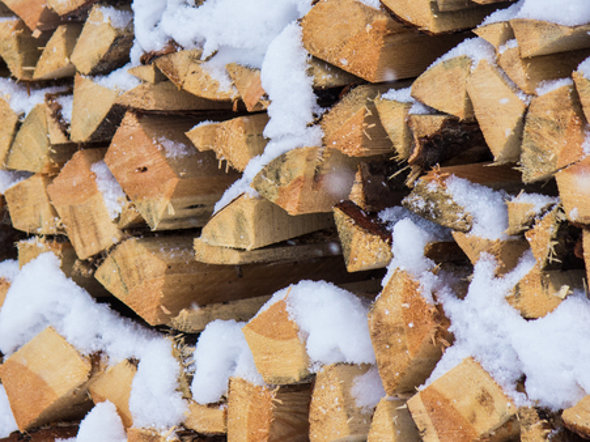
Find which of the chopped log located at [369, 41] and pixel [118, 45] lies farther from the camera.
Between the chopped log located at [369, 41] and pixel [118, 45], the greater distance from the camera belongs to pixel [118, 45].
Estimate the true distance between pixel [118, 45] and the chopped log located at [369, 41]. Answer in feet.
The real-world distance between pixel [118, 45] and the chopped log located at [369, 41] is approximately 1.4 feet.
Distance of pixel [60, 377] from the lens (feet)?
The depth of pixel [60, 377] is 5.3 feet.
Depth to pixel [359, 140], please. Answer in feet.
In camera coordinates, pixel [359, 140] has a depth of 4.3 feet.
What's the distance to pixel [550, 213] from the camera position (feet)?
Seen from the camera, pixel [550, 213] lies at a depth of 3.8 feet.
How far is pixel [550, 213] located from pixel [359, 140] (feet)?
Between pixel [550, 213] and pixel [359, 140], the distance is 0.8 feet.
